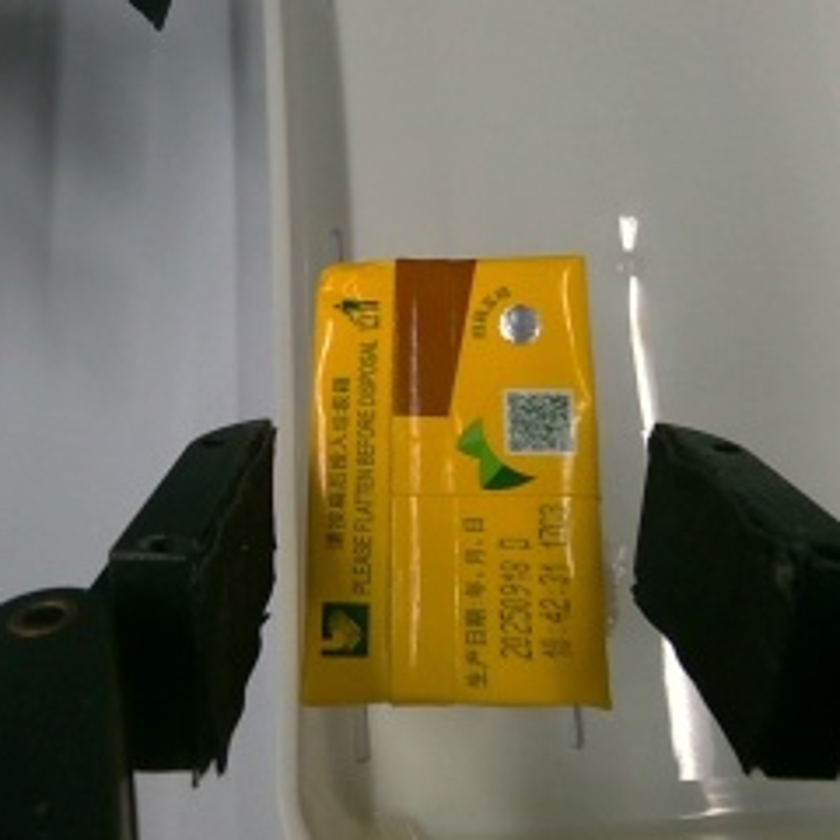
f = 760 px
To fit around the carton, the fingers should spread 37 mm.
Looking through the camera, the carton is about 106 mm away.
